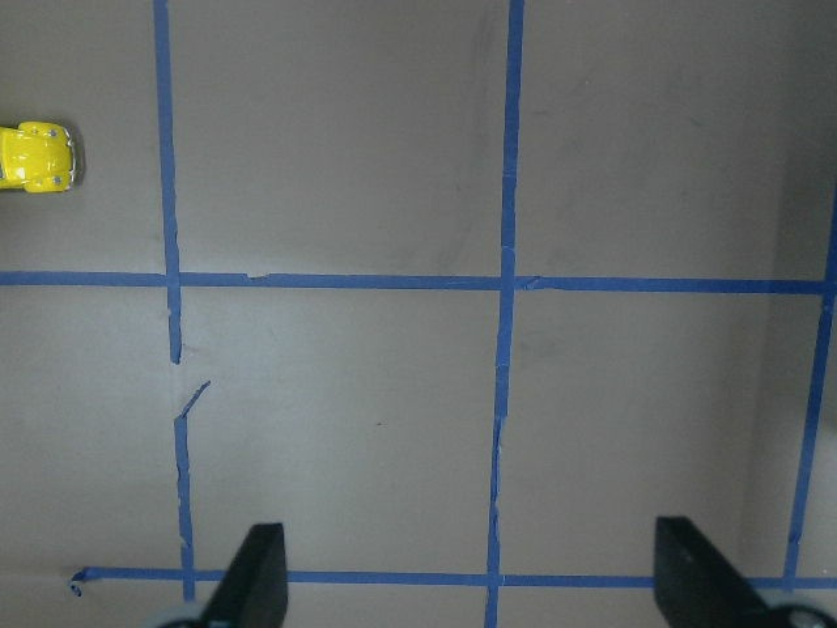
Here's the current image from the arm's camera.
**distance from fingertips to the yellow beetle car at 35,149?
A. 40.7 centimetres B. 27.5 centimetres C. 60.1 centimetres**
A

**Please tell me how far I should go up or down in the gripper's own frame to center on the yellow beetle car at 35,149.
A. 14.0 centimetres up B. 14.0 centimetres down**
A

